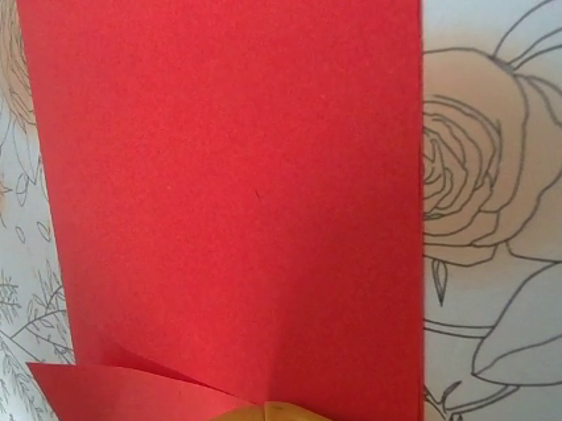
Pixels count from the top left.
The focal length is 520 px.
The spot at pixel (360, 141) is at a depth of 2.8 in.
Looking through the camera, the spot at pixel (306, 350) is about 3.3 in away.
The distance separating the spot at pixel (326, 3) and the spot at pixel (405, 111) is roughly 0.7 in.
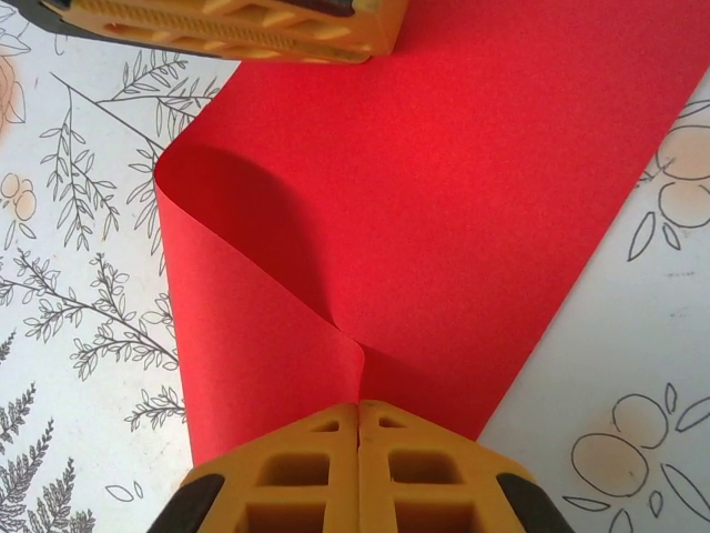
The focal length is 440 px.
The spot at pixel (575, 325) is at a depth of 3.4 in.
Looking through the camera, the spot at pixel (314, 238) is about 4.1 in away.
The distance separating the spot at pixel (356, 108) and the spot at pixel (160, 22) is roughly 1.8 in.
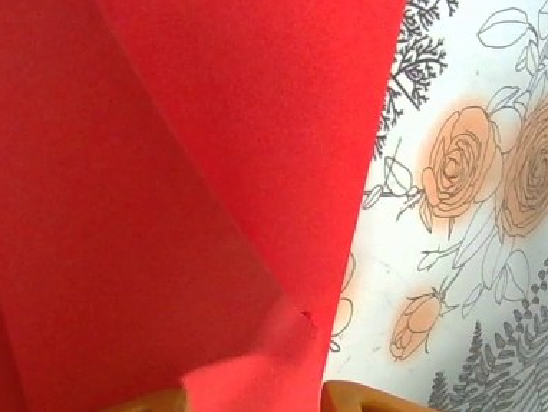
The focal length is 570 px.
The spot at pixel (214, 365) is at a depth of 3.6 in.
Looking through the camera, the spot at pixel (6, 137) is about 2.3 in away.
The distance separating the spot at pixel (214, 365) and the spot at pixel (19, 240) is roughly 1.6 in.
